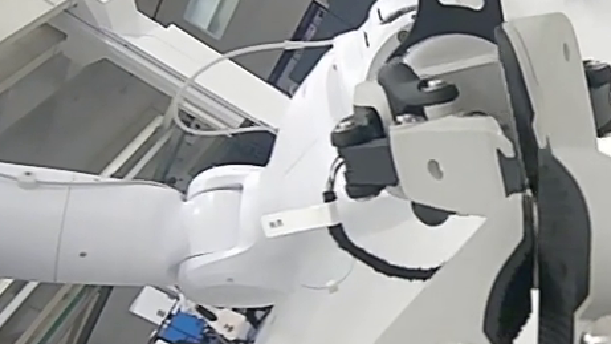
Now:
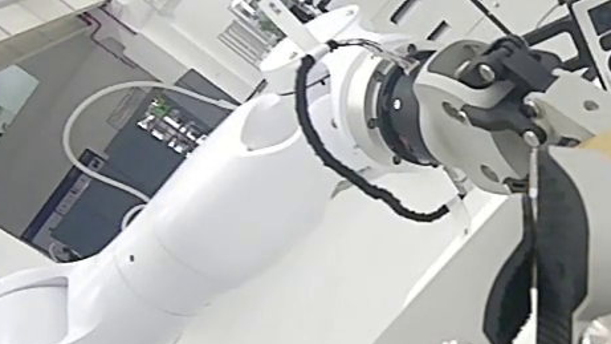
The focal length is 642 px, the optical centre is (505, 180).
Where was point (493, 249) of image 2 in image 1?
moved
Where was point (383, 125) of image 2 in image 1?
moved
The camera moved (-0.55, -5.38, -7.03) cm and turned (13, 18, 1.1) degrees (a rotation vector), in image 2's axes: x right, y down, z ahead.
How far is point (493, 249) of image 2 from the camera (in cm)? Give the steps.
In image 1: it moved, so can't triangulate
Estimated depth: about 12.1 cm
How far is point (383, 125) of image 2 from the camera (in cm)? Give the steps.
In image 1: it moved, so can't triangulate
Estimated depth: about 38.4 cm
